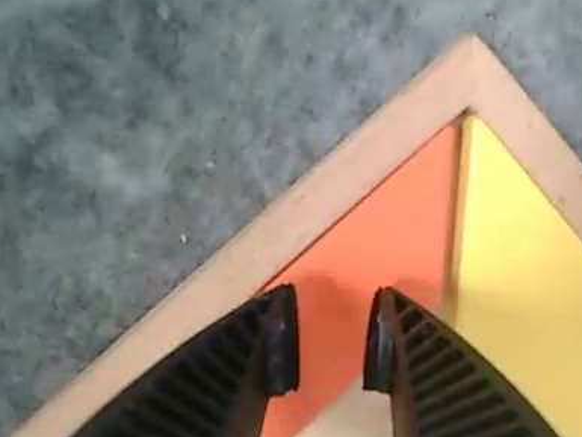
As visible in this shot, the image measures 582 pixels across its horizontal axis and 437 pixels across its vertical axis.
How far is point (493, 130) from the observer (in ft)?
0.421

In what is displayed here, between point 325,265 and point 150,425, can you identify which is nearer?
point 150,425

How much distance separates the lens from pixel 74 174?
0.133 metres

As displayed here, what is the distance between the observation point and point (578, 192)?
0.429 ft

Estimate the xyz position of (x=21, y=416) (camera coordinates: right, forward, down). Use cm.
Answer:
(-5.2, 13.9, 3.8)

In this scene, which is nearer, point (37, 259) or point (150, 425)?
point (150, 425)

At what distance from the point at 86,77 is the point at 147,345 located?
5.1 cm

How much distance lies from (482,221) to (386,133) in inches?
1.03

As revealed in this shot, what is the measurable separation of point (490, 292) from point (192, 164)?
0.210ft

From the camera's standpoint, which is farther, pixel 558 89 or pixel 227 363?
pixel 558 89

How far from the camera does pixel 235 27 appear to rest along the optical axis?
130mm

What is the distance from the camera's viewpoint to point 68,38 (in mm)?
130

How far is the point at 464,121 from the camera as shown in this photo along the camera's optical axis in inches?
5.08

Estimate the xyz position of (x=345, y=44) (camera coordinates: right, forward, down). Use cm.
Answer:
(1.1, 13.1, -3.4)

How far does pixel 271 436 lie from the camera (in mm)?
139

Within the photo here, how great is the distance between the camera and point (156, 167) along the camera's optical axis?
133mm

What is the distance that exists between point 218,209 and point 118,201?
0.74 inches
